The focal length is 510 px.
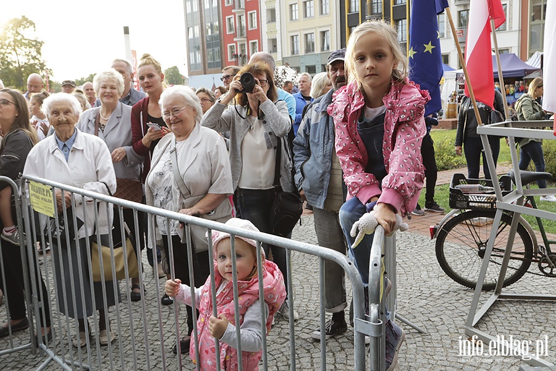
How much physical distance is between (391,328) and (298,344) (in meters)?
1.26

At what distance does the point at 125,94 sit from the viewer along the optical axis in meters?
5.63

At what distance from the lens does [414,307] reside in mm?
4258

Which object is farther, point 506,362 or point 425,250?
point 425,250

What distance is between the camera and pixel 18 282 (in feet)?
13.6

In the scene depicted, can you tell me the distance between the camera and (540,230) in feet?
14.7

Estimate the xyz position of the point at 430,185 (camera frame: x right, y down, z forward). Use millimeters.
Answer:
(2208, 4, 7383)

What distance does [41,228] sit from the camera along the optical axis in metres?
3.50

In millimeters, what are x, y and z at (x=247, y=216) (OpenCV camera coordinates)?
(-241, 241, 4012)

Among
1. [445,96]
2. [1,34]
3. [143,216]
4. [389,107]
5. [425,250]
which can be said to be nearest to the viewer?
[389,107]

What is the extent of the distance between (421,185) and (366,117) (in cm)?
41

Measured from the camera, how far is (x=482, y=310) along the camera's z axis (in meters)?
3.96

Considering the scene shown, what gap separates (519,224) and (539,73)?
2265 centimetres

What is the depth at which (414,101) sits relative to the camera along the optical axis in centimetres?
221

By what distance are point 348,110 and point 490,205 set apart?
245 cm

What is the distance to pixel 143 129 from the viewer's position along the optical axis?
4613mm

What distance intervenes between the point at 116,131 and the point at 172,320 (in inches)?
71.9

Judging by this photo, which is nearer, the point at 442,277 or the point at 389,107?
the point at 389,107

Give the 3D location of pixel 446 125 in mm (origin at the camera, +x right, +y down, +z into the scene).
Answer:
(8349, -2987, 25250)

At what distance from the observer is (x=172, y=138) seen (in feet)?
12.2

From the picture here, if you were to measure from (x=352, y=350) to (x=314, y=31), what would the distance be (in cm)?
4905

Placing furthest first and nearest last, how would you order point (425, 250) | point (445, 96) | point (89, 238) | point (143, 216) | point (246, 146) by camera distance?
point (445, 96) > point (425, 250) > point (143, 216) > point (246, 146) > point (89, 238)

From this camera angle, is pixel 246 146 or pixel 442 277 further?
pixel 442 277
